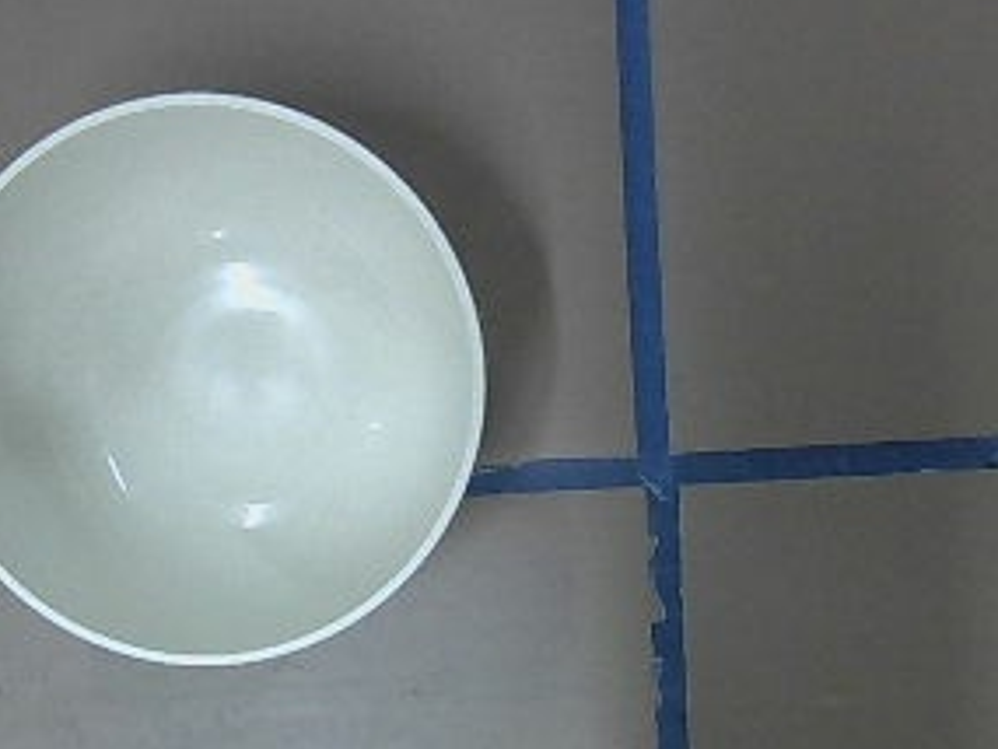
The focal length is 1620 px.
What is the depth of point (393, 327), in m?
0.477
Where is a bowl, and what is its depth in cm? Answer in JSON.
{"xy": [201, 355], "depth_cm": 49.1}
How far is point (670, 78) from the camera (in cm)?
48.4
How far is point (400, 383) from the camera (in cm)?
48.0
